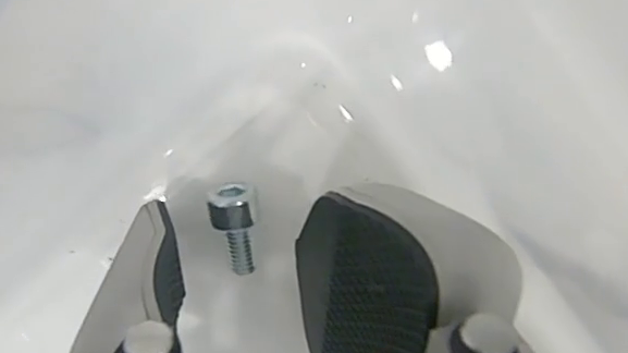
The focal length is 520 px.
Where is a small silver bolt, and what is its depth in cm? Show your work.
Pixel: (236, 228)
Edges: (228, 184), (235, 272)
Apparent size = √((235 - 228)² + (272 - 184)²) = 88 px
Actual size ≈ 2.0 cm
Distance from the camera = focal length · actual size / apparent size = 520 · 2.0 / 88 = 11.8 cm
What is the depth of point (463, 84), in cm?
11.3
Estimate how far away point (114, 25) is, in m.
0.117
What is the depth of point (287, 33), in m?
0.114
